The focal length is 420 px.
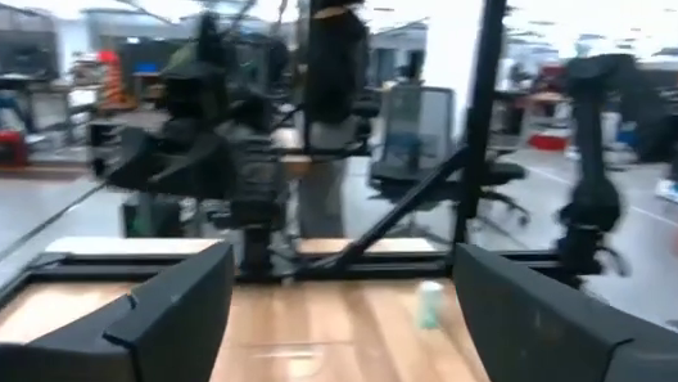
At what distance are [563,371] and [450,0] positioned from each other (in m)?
4.504

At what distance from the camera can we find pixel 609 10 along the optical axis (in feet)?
14.556

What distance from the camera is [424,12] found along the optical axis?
163.18 inches

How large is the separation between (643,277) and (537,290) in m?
3.260

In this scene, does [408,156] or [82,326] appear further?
[408,156]

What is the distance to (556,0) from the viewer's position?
4.468 metres

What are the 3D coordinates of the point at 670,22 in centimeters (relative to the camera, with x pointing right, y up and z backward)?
(334.3, 170.0, -436.5)

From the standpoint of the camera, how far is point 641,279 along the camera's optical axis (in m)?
2.657

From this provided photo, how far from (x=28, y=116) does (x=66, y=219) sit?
218.5 centimetres

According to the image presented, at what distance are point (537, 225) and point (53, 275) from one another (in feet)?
11.075

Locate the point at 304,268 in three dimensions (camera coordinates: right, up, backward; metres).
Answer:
(-0.058, -0.129, -0.697)

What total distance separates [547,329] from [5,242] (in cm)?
326.5

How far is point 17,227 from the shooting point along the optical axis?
2722 millimetres

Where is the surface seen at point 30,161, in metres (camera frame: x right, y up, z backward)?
(-3.155, 0.303, -4.031)

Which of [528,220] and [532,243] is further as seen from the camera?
[528,220]

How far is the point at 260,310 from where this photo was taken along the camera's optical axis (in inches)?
23.96

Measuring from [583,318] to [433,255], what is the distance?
0.748 m

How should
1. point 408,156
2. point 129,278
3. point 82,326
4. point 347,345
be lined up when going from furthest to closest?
point 408,156 > point 129,278 > point 347,345 > point 82,326

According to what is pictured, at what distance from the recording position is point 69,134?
4469 mm

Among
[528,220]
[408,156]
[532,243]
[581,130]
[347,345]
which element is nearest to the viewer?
[347,345]

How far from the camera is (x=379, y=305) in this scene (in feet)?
2.119

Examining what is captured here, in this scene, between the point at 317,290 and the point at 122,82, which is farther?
the point at 122,82

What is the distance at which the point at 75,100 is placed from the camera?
170.44 inches
